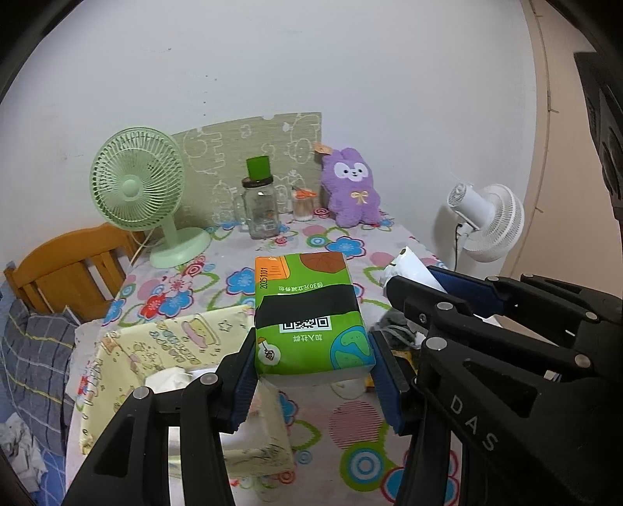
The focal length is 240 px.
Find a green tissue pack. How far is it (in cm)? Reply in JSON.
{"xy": [310, 331], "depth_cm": 10.4}
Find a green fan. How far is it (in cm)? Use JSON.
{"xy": [137, 171], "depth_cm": 30.8}
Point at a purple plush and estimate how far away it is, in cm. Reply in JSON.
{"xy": [347, 176], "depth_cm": 54.9}
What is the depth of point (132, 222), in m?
0.366
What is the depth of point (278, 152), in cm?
57.1
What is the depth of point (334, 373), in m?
0.095
